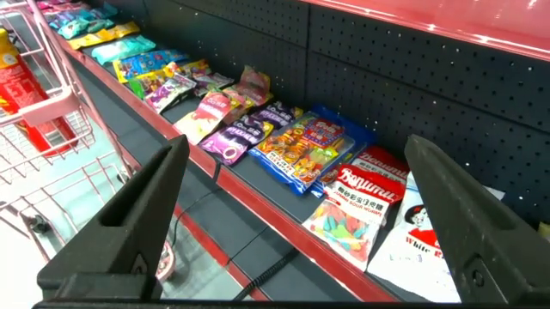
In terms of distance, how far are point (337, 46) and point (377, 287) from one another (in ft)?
1.563

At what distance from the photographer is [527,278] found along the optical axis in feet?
0.216

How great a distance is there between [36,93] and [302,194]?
1.598 feet

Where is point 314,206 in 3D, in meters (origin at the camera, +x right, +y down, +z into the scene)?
(0.073, 0.097, 0.549)

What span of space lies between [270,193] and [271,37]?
0.419m

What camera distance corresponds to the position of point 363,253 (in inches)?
18.59

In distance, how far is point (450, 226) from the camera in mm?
94

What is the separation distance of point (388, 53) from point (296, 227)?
375mm

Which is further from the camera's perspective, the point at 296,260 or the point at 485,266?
the point at 296,260

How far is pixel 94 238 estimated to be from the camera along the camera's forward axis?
7.4 cm

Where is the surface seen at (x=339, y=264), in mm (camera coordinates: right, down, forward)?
(107, 183, 481)

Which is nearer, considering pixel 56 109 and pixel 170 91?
pixel 56 109

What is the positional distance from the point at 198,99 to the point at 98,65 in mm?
442

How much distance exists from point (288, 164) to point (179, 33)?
30.22 inches

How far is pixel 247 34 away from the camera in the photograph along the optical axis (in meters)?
0.797

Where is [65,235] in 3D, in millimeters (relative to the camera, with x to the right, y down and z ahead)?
(-815, 307, 1101)

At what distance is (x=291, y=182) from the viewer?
0.560 meters

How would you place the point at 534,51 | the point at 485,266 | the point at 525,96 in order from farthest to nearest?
the point at 525,96, the point at 534,51, the point at 485,266

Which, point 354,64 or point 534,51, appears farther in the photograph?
point 354,64

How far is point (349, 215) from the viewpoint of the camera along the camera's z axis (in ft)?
1.661

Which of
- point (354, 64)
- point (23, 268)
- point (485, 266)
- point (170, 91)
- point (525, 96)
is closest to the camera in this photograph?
point (485, 266)

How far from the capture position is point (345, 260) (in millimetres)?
478

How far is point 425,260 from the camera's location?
446mm
